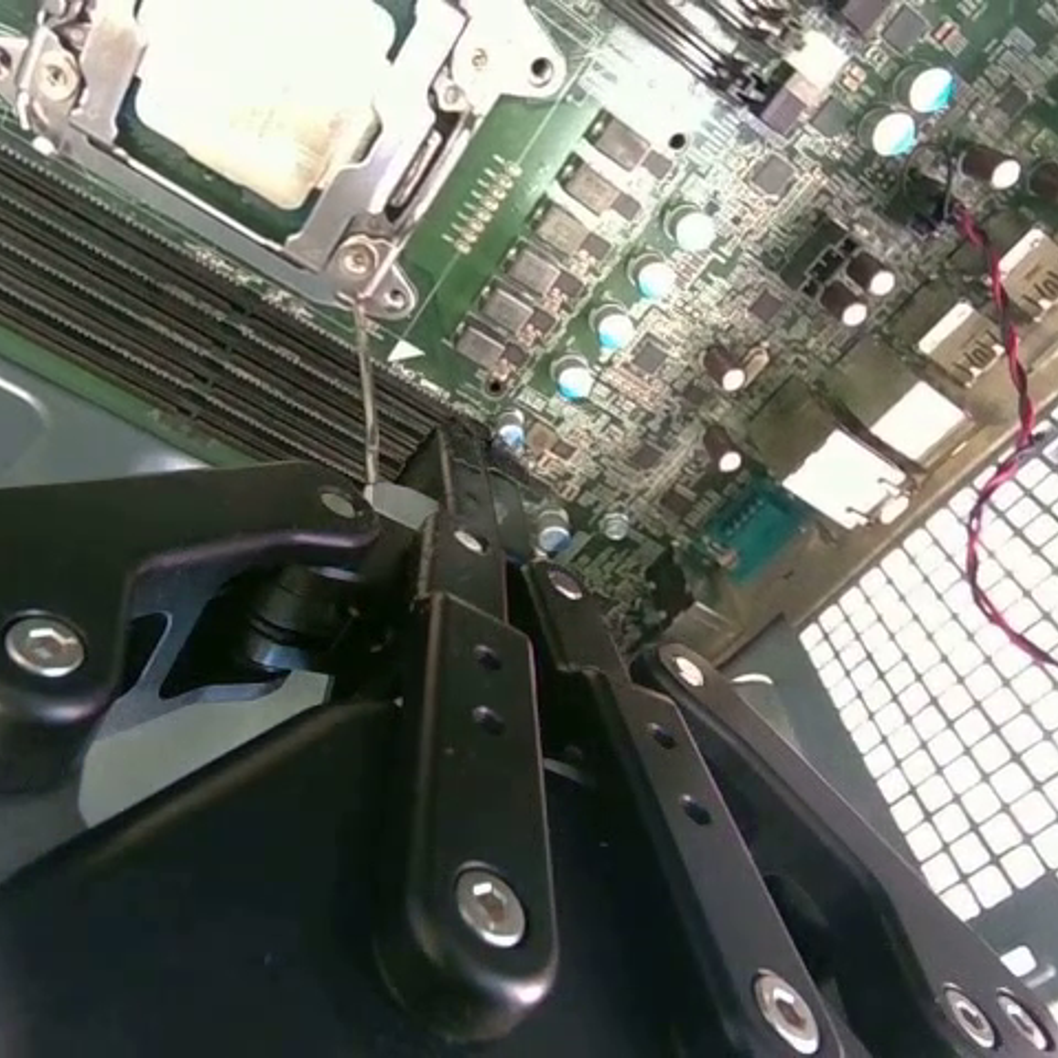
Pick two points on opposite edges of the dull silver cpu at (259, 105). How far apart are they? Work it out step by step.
Physical span ≈ 4.7 cm
Endpoints: (135, 105), (373, 105)
Span in the image = 373 - 135 = 238 px
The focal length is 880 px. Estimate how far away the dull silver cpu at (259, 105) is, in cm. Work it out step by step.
Depth = focal length × physical span / span in the image = 880 × 4.7 / 238 = 17.4 cm
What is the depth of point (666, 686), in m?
0.11
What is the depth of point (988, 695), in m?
0.16
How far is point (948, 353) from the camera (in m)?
0.19
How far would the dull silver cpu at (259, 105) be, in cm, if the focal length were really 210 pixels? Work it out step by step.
Depth = focal length × physical span / span in the image = 210 × 4.7 / 238 = 4.1 cm
